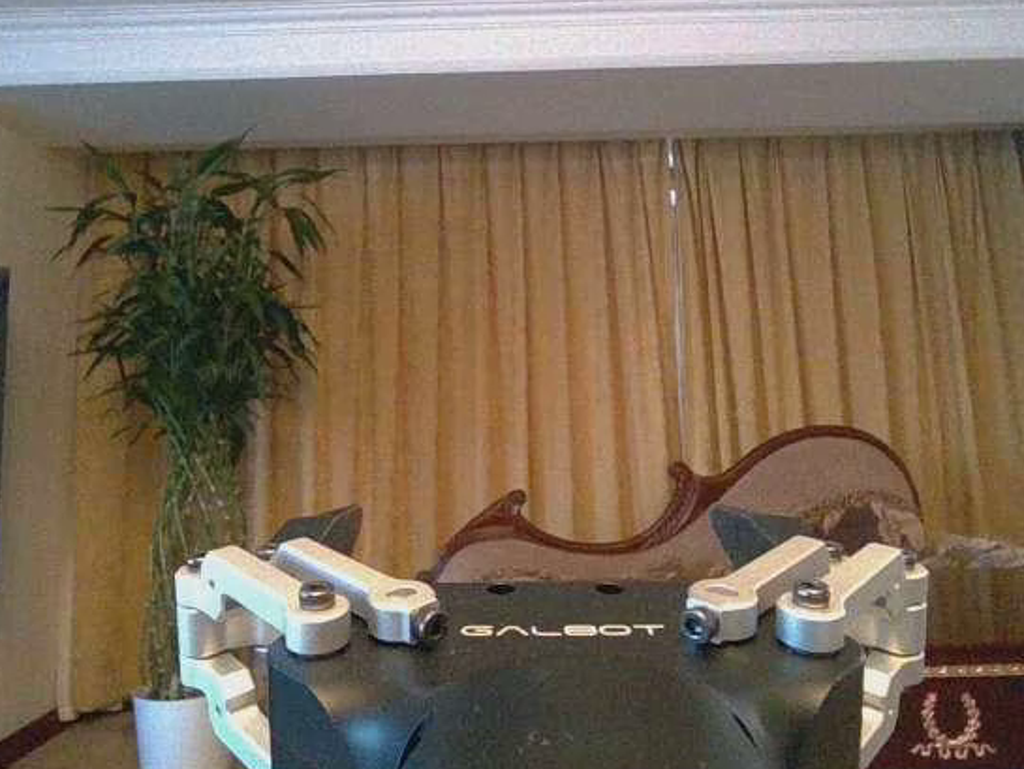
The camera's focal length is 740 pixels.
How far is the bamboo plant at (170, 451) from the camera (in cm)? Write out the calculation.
Actual size: about 165.5 cm
Edge pixels: (147, 691), (199, 154)
Size in the image = sqrt((199 - 147)^2 + (691 - 154)^2) = 540 px
Distance = focal length * actual size / size in the image = 740 * 165.5 / 540 = 226.8 cm
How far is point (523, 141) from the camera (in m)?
3.163
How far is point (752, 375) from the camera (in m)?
3.131
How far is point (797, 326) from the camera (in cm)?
316.6
